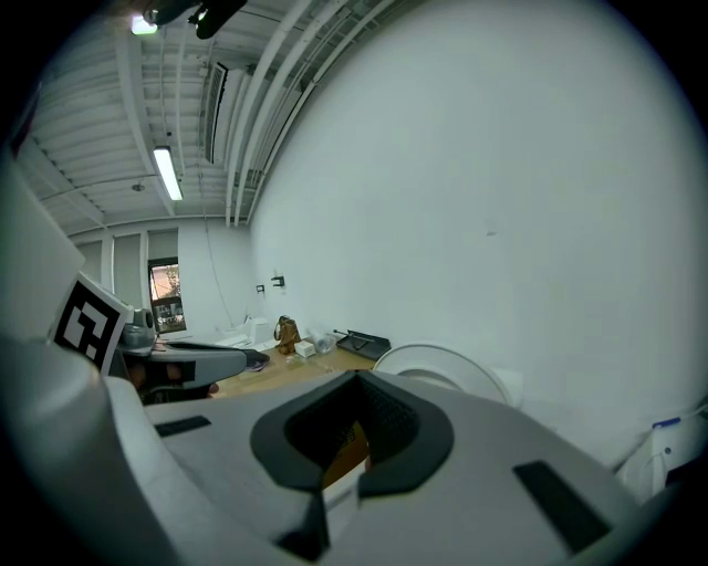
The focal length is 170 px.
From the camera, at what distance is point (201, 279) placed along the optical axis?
257.8 cm

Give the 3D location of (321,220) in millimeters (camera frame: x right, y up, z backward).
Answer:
(-208, 391, -940)

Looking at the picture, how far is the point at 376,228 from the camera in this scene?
641 millimetres

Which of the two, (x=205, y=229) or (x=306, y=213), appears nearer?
(x=306, y=213)

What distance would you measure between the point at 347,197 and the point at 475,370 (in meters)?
0.807

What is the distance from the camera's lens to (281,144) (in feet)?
4.616

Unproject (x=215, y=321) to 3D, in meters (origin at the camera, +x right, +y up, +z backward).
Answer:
(-2.795, -0.684, -2.697)

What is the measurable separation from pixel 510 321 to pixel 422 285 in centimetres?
28.0

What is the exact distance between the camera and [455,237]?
430 millimetres

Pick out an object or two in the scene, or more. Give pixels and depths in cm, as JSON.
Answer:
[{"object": "seat", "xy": [445, 364], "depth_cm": 28.3}]

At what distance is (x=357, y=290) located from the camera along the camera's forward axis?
2.529 feet

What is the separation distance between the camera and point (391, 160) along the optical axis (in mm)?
541

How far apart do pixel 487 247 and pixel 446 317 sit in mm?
237

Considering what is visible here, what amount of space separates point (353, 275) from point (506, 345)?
63.6 cm

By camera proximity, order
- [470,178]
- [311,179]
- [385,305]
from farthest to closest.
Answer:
[311,179], [385,305], [470,178]

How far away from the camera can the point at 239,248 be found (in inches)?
117.79

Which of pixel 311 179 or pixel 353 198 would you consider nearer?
pixel 353 198

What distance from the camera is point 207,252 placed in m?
2.636
